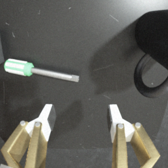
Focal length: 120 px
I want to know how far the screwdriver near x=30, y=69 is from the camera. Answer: About 6.4 in from the camera.
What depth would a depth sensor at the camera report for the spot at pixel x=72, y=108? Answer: The depth is 8.3 in.
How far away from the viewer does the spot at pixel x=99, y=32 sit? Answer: Approximately 5.8 in.
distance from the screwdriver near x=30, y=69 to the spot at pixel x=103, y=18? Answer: roughly 4.8 in
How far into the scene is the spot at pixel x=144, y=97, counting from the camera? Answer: Depth: 7.5 in.
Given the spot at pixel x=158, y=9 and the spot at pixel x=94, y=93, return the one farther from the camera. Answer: The spot at pixel x=94, y=93 is farther.
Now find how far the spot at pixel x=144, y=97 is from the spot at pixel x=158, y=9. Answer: Close to 5.5 in.
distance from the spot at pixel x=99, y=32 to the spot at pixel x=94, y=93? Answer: I get 3.7 in.
